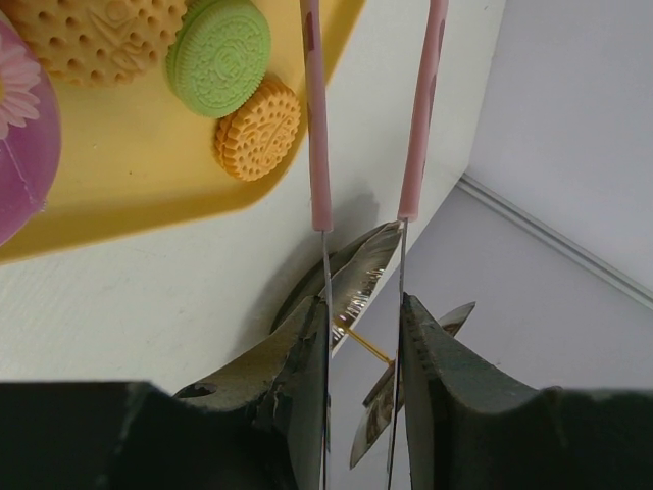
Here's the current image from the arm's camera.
For the yellow tray @ (142, 181) to come late in a sideways sweep across the picture, which side should the sweep start on, left or right?
A. right B. left
A.
Imagine wiping the image blank with a sideways stroke beginning at the right border. Does the yellow tray @ (142, 181) vanish ahead of the centre point?
A. yes B. no
B.
If the gripper must move toward the green macaron @ (217, 58), should it shift right or left in the camera image?
A. right B. left
B.
